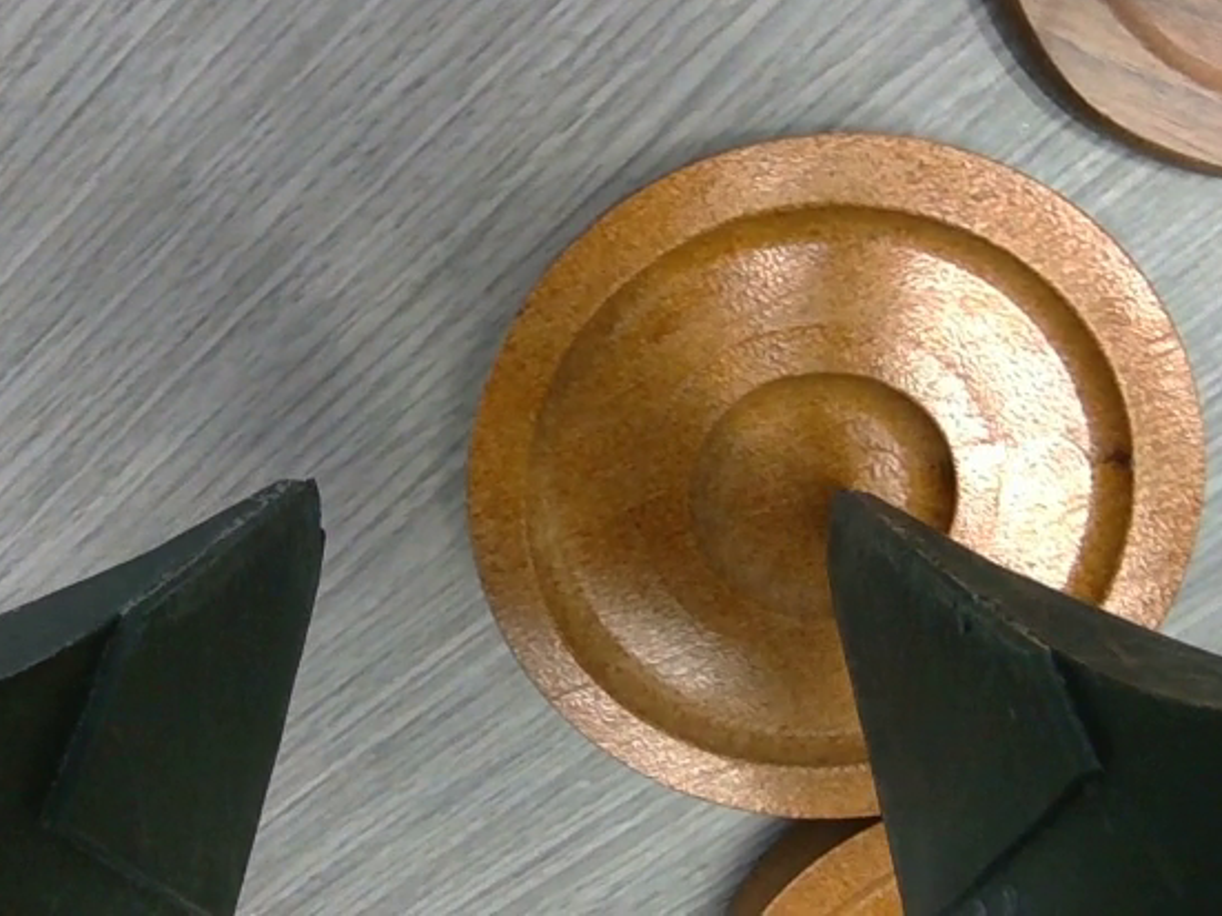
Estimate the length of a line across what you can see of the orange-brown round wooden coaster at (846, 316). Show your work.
True span ~ 10.9 cm
Edges: (521, 659), (1123, 255)
Span in pixels = sqrt((1123 - 521)**2 + (659 - 255)**2) = 725 px
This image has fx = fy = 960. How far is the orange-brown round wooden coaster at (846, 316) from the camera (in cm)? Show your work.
Distance from the camera = focal length * true span / span in pixels = 960 * 10.9 / 725 = 14.4 cm
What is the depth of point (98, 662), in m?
0.08
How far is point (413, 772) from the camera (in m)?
0.17
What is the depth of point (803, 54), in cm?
13.9
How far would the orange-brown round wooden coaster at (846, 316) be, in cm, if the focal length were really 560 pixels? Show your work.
Distance from the camera = focal length * true span / span in pixels = 560 * 10.9 / 725 = 8.4 cm
